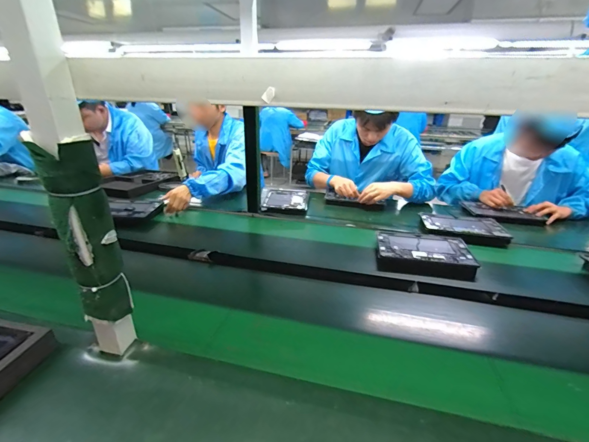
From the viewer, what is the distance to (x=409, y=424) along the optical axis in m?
0.413

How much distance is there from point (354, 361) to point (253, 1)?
967 mm

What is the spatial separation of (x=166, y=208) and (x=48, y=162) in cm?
77.8

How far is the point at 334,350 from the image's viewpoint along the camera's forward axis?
1.689ft

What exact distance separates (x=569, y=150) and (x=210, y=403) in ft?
4.974

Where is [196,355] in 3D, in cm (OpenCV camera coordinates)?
(-17.2, 23.5, 51.7)

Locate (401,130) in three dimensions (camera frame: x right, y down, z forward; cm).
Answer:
(47.8, -40.5, 132.3)

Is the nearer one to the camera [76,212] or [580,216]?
[76,212]

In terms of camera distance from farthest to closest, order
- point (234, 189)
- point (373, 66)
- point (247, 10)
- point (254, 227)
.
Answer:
point (234, 189), point (254, 227), point (247, 10), point (373, 66)

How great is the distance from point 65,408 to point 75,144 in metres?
0.375

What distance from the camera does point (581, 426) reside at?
411 mm

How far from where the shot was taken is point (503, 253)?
2.959 feet

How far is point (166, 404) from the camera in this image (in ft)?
1.437

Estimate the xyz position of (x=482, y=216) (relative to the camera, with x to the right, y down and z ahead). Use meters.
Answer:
(0.691, -0.017, 1.087)

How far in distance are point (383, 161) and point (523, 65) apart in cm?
109.3

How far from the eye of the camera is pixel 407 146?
4.246ft

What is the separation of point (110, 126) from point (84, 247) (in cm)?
149.1

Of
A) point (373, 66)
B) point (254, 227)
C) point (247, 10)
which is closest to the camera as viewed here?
point (373, 66)

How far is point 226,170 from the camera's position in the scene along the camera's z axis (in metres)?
1.241

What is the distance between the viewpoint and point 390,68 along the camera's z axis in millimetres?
283

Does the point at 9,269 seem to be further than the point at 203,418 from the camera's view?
Yes

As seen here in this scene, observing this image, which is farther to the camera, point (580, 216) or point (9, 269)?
point (580, 216)

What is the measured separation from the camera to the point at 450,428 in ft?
1.339
